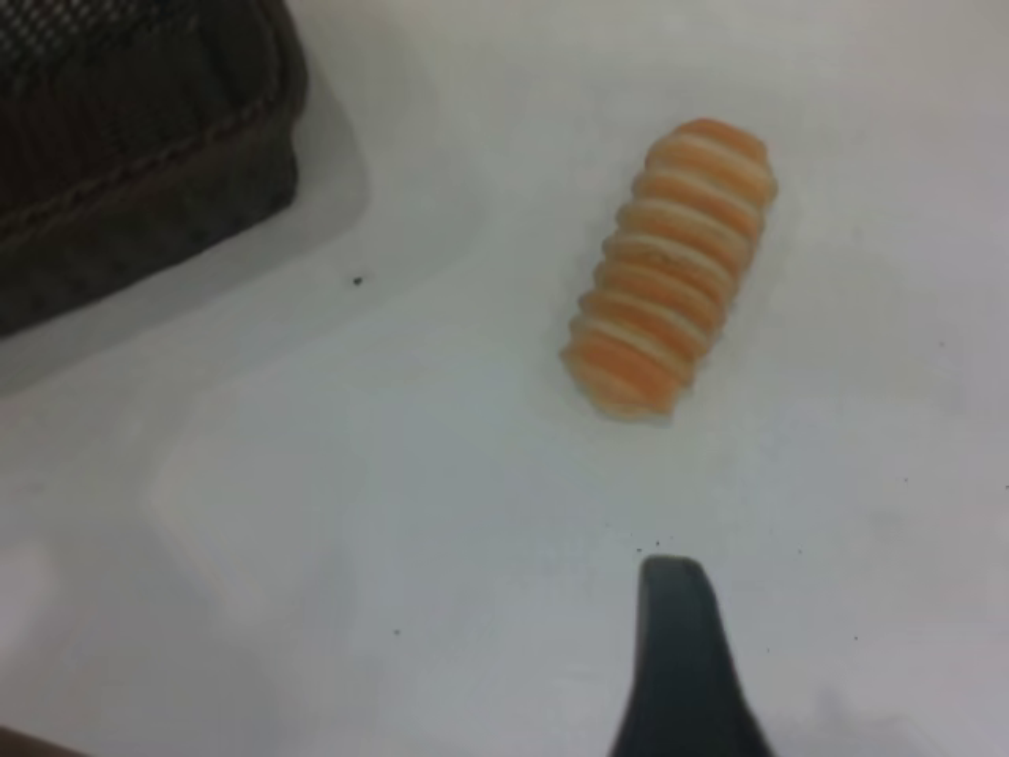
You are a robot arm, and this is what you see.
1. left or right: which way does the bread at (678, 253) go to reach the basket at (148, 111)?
Left.
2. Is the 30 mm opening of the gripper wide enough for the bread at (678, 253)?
No.
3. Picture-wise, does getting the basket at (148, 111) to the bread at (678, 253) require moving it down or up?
Down.
